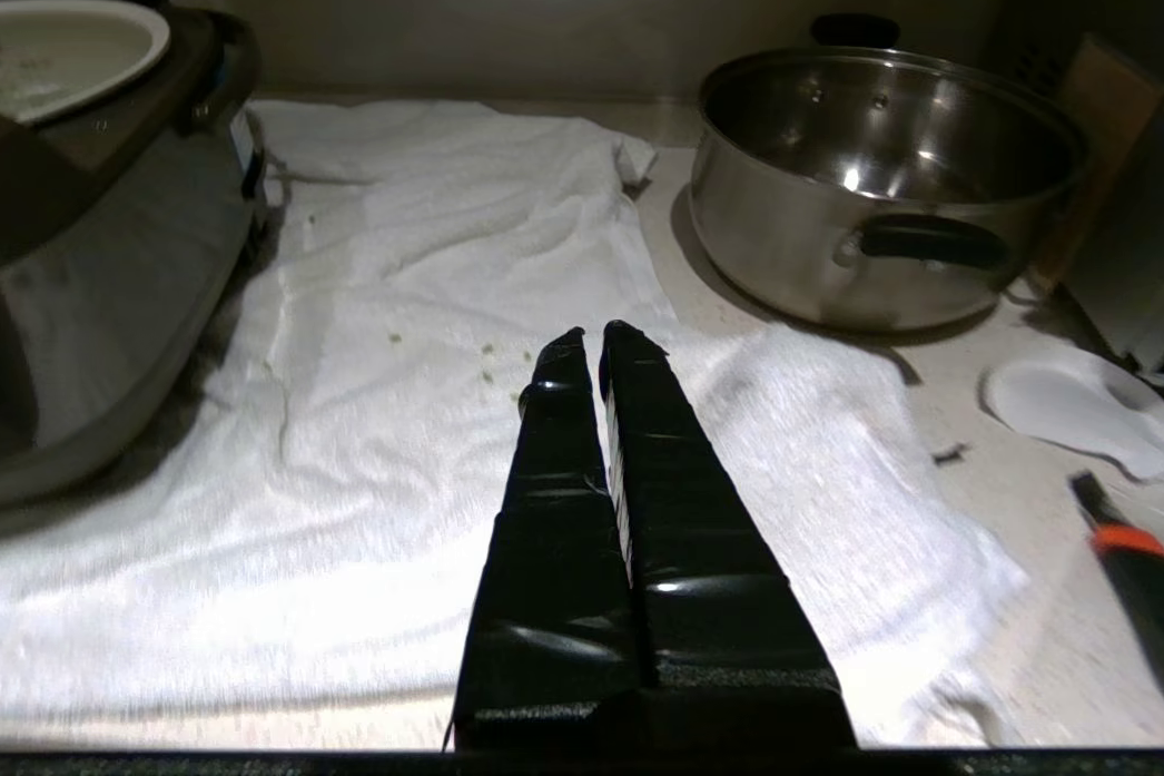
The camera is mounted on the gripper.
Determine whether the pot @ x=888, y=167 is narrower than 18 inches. yes
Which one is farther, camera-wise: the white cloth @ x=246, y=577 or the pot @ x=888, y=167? the pot
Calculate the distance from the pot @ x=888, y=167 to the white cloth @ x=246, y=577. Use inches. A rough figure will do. 22 inches
